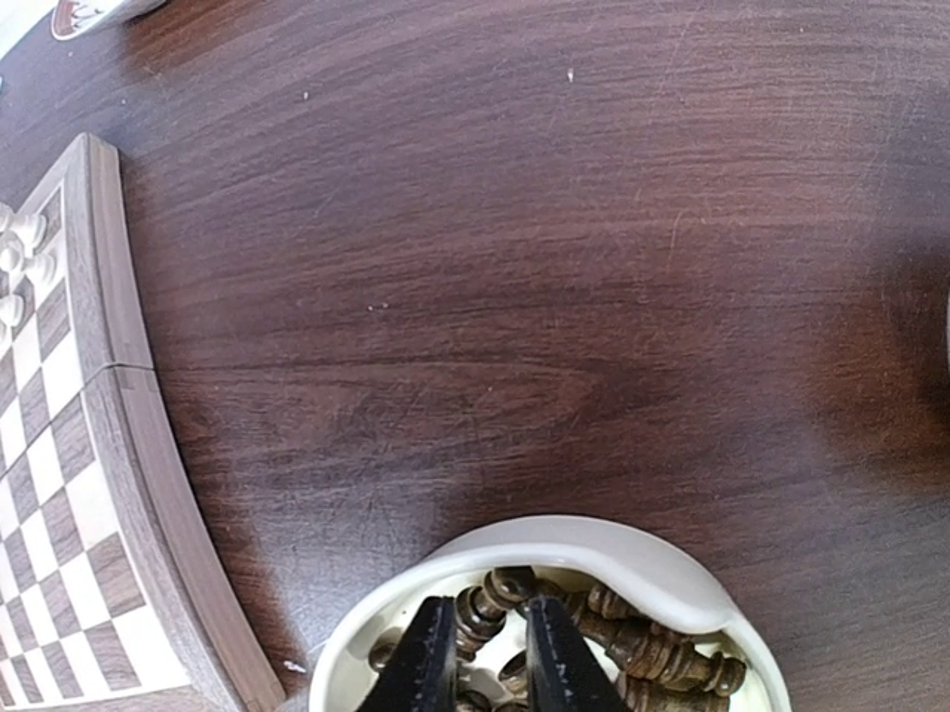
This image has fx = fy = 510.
**Question:** How far am I from the light-and-dark checked wooden chessboard at pixel (123, 619), measured at the fingertips? Answer in millimetres. Digits only.
**Answer:** 158

